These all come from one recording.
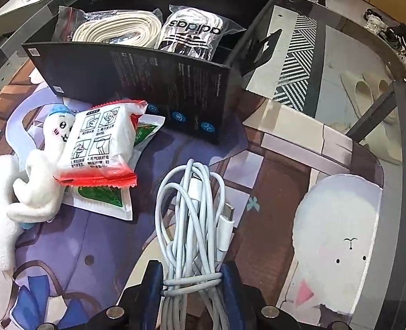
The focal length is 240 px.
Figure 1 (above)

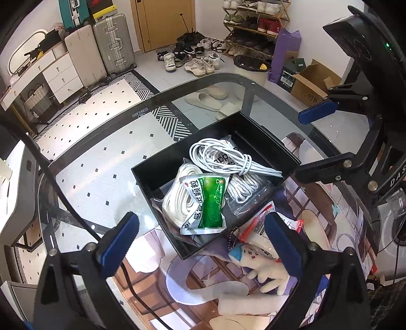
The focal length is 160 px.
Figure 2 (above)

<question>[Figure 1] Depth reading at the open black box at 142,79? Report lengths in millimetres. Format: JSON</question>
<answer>{"estimate_mm": 138}</answer>
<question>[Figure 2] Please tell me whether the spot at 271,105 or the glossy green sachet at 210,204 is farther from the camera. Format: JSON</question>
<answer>{"estimate": "spot at 271,105"}</answer>
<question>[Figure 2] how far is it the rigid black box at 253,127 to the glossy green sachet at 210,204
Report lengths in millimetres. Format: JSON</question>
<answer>{"estimate_mm": 123}</answer>
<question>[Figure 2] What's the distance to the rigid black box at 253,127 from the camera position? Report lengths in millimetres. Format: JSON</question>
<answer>{"estimate_mm": 210}</answer>
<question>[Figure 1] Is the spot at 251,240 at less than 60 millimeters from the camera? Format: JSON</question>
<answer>{"estimate": false}</answer>
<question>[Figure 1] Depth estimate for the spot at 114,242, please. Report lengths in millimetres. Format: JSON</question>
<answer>{"estimate_mm": 145}</answer>
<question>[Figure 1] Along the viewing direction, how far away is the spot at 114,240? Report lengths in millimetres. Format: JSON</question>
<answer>{"estimate_mm": 145}</answer>
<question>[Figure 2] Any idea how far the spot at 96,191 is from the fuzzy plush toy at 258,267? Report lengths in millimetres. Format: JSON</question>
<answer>{"estimate_mm": 830}</answer>
